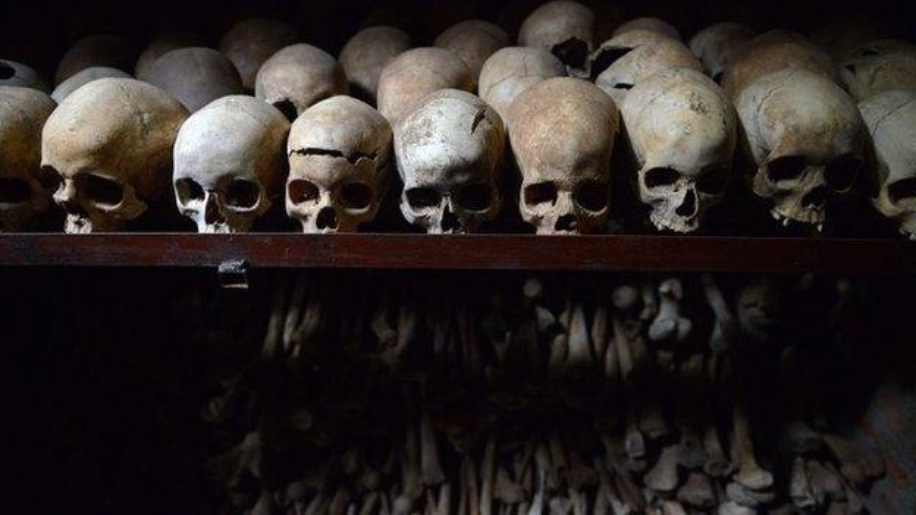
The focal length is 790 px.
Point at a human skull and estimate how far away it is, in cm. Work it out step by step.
Pixel: (680, 145)
Opposite edges: (675, 69), (684, 231)
Apparent span = √((684 − 675)² + (231 − 69)²) = 162 px
Real span ≈ 17.0 cm
Depth = focal length × real span / apparent span = 790 × 17.0 / 162 = 82.9 cm
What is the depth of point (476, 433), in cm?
111.6
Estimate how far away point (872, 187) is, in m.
0.829
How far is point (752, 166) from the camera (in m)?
0.848
